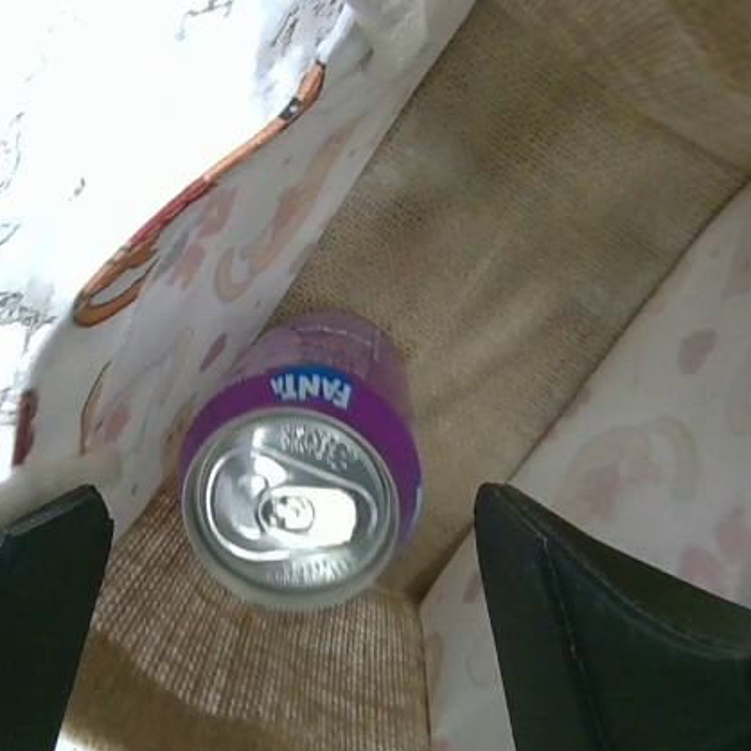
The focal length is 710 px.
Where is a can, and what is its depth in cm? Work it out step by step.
Position in the image: (300, 469)
Endpoints: (179, 481), (414, 445)
Size in the image = √((414 − 179)² + (481 − 445)²) = 238 px
Actual size ≈ 6.0 cm
Distance from the camera = focal length × actual size ÷ size in the image = 710 × 6.0 ÷ 238 = 17.9 cm
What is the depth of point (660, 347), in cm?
23.7
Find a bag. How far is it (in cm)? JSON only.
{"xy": [595, 114], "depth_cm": 24.4}
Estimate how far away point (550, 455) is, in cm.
26.8
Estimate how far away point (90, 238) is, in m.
0.273
